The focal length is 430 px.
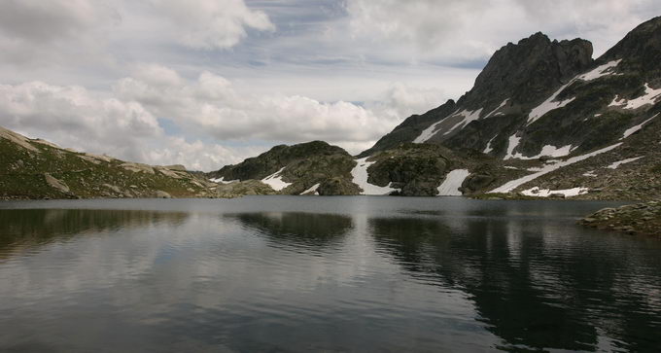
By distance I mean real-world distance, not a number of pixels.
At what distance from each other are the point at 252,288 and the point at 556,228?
62231mm

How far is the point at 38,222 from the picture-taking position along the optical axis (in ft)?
239

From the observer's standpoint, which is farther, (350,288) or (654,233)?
(654,233)

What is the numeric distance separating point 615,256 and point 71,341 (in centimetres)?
4951

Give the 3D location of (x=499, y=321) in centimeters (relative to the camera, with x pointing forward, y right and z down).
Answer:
(2455, 969, 832)

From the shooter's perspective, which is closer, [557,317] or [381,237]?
[557,317]

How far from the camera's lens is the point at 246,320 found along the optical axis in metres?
24.1

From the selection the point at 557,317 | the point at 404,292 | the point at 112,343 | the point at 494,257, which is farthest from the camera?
the point at 494,257

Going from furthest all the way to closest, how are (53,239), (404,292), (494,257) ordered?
1. (53,239)
2. (494,257)
3. (404,292)

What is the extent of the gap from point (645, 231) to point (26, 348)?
73.2 m

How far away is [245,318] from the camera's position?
2444 centimetres

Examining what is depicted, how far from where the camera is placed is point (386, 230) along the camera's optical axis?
72.4 m

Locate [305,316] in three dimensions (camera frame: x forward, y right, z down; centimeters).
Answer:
(2500, -145, 819)

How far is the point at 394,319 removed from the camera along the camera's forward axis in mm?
24594

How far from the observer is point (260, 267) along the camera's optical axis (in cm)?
3947

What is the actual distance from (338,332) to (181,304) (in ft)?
36.2

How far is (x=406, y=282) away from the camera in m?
34.2

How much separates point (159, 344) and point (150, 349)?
2.11ft

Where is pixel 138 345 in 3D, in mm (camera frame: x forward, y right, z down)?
(20016, -8994, 7923)

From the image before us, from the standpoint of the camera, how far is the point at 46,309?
25438mm

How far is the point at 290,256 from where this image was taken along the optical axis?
46.2 meters

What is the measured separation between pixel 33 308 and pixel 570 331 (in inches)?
1209
